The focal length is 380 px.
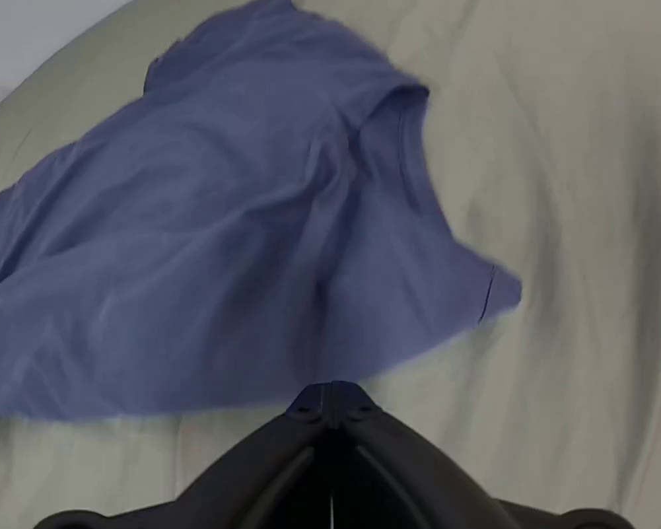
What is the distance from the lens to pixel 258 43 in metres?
0.333

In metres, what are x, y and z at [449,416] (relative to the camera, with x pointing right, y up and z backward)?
(0.055, -0.071, -0.160)

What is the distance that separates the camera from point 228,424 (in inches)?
7.34

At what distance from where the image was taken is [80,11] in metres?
0.710

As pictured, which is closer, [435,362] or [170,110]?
[435,362]

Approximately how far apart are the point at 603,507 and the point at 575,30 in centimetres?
35.8

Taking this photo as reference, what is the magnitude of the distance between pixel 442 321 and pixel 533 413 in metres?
0.063

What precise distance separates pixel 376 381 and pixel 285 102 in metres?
0.211

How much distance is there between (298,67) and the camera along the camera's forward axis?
0.292m

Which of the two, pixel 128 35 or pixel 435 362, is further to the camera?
pixel 128 35

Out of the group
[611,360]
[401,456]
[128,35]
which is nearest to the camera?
[401,456]

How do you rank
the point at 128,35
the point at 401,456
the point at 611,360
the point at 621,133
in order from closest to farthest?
the point at 401,456
the point at 611,360
the point at 621,133
the point at 128,35

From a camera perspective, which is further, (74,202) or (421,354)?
(74,202)

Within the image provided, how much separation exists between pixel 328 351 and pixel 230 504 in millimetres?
123

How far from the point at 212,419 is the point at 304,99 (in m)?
0.228

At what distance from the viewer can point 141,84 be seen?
1.320 feet

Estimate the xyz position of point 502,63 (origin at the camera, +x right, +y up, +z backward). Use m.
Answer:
(0.138, 0.157, -0.248)

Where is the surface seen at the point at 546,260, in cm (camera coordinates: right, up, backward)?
(11.3, 0.0, -17.7)

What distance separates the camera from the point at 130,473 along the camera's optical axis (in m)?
0.187

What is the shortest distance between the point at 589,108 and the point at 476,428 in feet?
0.732

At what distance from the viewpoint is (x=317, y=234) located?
205 millimetres

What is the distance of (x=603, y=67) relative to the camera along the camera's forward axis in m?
0.221

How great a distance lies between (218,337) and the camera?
0.622 feet
